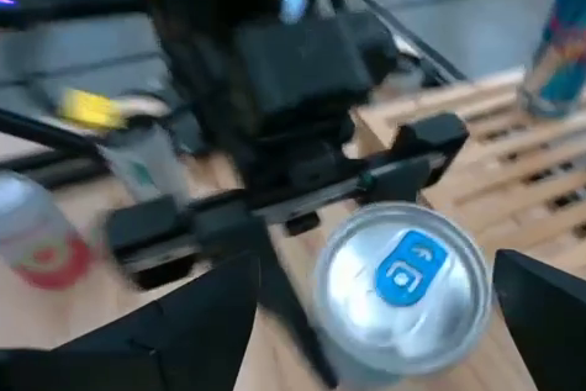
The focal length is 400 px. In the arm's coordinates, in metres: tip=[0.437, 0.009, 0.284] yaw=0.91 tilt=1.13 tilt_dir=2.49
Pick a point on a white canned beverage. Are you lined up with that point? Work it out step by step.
White canned beverage: at (402, 273)
Spot straight below the gripper: (382, 268)
Gap right in the image ≈ 0.005 m
Gap up in the image ≈ -0.002 m
Image right, in the arm's axes = (cos(yaw), sin(yaw)) = (cos(0.91), sin(0.91)) = (0.614, 0.790)
Image up, in the arm's axes = (-sin(yaw), cos(yaw)) = (-0.790, 0.614)
Move = gap right × image right + gap up × image up = 0.005 × (0.614, 0.790) + (-0.002) × (-0.790, 0.614) = (0.005, 0.003) m
Goal = tip + move = (0.437, 0.009) + (0.005, 0.003) = (0.442, 0.012) m
Length of the move = √(0.005² + 0.003²) = 0.006 m
Lined up (within 0.02 m)? 0.006 < 0.02, so yes
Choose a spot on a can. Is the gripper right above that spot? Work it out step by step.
Can: at (10, 214)
Spot straight below the gripper: (382, 268)
Gap right in the image ≈ -0.313 m
Gap up in the image ≈ 0.173 m
Image right, in the arm's axes = (cos(yaw), sin(yaw)) = (cos(0.91), sin(0.91)) = (0.614, 0.790)
Image up, in the arm's axes = (-sin(yaw), cos(yaw)) = (-0.790, 0.614)
Move = gap right × image right + gap up × image up = -0.313 × (0.614, 0.790) + 0.173 × (-0.790, 0.614) = (-0.329, -0.141) m
Goal = tip + move = (0.437, 0.009) + (-0.329, -0.141) = (0.108, -0.132) m
Length of the move = √((-0.329)² + (-0.141)²) = 0.358 m
Lined up (within 0.02 m)? 0.358 ≥ 0.02, so no
